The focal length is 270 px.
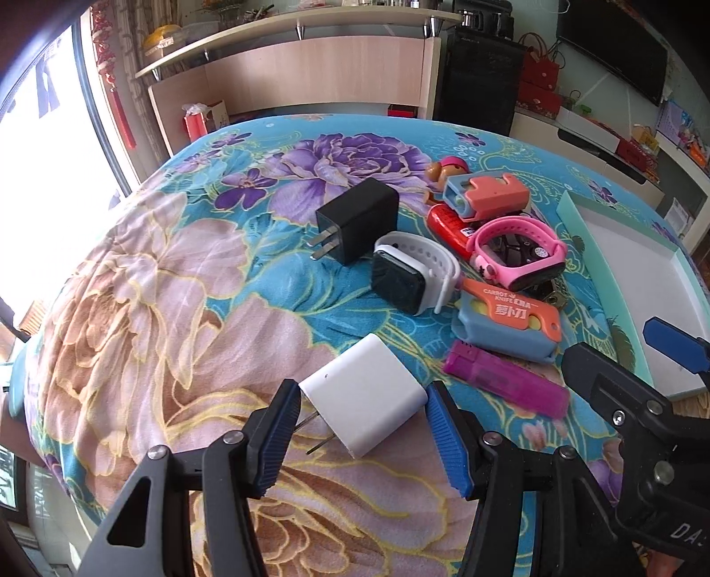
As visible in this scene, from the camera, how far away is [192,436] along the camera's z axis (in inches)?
4.68

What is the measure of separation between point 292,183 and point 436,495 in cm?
27.5

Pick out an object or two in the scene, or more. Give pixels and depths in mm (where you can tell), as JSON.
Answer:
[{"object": "black charger", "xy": [357, 220], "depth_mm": 161}, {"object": "white charger", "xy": [367, 395], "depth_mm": 113}, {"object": "purple lighter", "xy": [505, 384], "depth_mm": 126}, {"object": "small doll", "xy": [445, 170]}, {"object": "white watch", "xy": [410, 273], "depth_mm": 139}, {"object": "pink watch", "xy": [517, 254], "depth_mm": 166}]

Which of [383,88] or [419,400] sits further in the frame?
[383,88]

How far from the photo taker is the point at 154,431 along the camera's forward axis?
0.387 ft

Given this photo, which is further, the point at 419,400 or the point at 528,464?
the point at 419,400

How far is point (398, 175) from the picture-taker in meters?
0.255

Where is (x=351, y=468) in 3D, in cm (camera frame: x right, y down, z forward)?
(-0.4, 7.3, 11.3)

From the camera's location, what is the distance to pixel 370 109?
1229 millimetres

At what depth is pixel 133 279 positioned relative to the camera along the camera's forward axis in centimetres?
17.4

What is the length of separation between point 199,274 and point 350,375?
5.63 inches

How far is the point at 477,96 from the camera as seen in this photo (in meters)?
0.841

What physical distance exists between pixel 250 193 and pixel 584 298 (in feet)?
1.052

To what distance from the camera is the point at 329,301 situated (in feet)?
0.537

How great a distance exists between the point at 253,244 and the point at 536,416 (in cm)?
22.4

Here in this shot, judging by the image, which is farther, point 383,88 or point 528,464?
point 383,88

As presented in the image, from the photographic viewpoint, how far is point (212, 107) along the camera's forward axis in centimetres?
87.8

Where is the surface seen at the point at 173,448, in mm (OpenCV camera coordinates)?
(-106, 77, 114)
